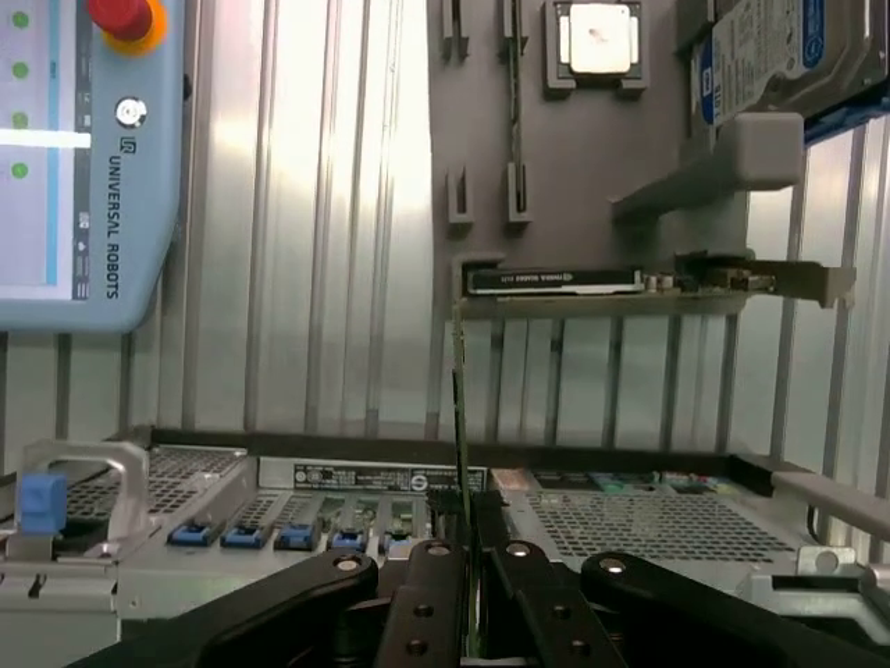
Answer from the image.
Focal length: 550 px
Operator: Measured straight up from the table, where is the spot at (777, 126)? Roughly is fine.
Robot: 148 millimeters.
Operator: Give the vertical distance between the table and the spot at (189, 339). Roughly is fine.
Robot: 0 millimeters.
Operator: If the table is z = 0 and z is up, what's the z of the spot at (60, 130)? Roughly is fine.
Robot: 36 millimeters.
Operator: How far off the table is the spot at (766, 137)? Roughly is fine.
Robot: 148 millimeters.
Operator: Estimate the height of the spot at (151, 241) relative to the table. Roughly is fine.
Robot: 43 millimeters.
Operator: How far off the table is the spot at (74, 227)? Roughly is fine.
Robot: 37 millimeters.
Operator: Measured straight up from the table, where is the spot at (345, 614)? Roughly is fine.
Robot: 266 millimeters.
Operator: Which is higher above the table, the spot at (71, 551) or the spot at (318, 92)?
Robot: The spot at (71, 551).
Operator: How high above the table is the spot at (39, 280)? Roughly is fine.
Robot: 34 millimeters.
